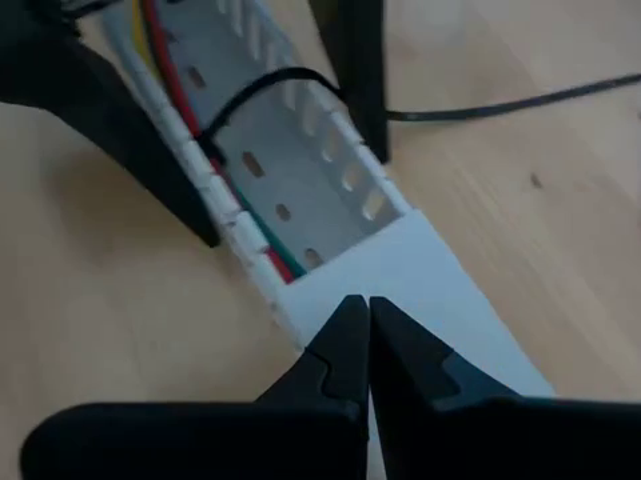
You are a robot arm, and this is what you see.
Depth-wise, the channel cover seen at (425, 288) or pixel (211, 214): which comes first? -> channel cover seen at (425, 288)
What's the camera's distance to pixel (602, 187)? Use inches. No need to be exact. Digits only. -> 8
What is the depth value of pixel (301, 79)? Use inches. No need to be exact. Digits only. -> 7
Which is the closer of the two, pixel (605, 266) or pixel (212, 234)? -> pixel (212, 234)
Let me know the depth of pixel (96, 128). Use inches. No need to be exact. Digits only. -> 5
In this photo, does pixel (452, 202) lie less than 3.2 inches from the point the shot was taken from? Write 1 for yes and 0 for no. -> 0
